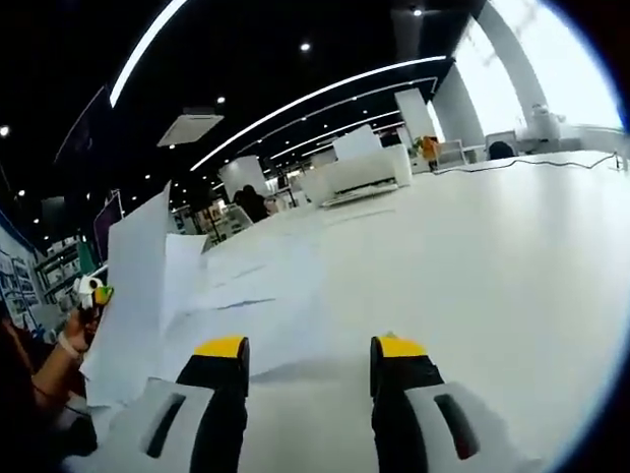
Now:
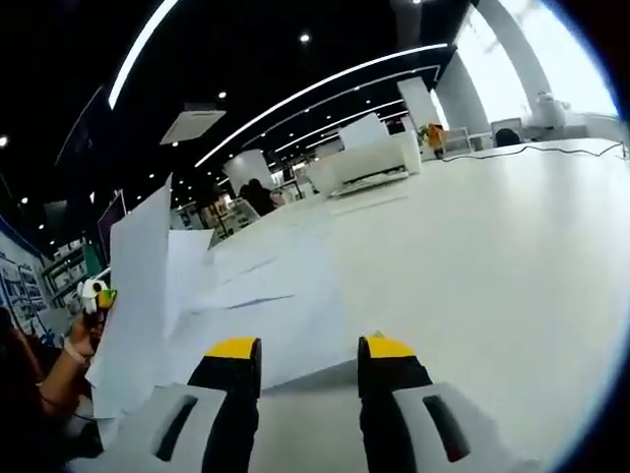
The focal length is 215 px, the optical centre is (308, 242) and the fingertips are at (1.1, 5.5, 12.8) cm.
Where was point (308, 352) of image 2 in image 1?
[292, 352]
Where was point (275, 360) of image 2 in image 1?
[261, 359]
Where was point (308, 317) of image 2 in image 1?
[295, 320]
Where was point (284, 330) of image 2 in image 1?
[271, 330]
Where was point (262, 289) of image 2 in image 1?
[252, 292]
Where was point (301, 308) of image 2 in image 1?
[289, 311]
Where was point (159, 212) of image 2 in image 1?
[157, 217]
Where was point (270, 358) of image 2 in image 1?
[256, 355]
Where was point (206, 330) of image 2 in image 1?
[198, 329]
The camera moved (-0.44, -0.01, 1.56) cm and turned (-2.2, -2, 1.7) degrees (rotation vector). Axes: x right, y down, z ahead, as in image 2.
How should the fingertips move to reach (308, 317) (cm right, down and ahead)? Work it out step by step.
Same point in image 1: (295, 320)
Lens distortion: small
With the camera's turn undone = (295, 320) rotated by (2.2, 2, -1.7) degrees = (305, 311)
Shift in y = 311 − 317 = -6 px, too small to triangulate
Depth by eye ≈ 17.2 cm
Right of the camera ≈ 0.0 cm
Down from the camera ≈ 6.3 cm
Offset = (right, down, depth) − fingertips = (0.0, 6.3, 17.2) − (1.1, 5.5, 12.8) = (-1.1, 0.8, 4.4) cm
Would closing now pinch that exact spot? no
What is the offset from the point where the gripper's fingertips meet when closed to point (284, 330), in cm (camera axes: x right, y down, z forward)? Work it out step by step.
Same point in image 1: (271, 330)
Lens distortion: small
With the camera's turn undone = (271, 330) rotated by (2.2, 2, -1.7) degrees = (282, 321)
Shift in y = 321 − 330 = -9 px, too small to triangulate
Depth by eye ≈ 16.7 cm
Right of the camera ≈ -2.0 cm
Down from the camera ≈ 7.3 cm
Offset = (right, down, depth) − fingertips = (-2.0, 7.3, 16.7) − (1.1, 5.5, 12.8) = (-3.1, 1.8, 3.9) cm
Would closing now pinch that exact spot? no
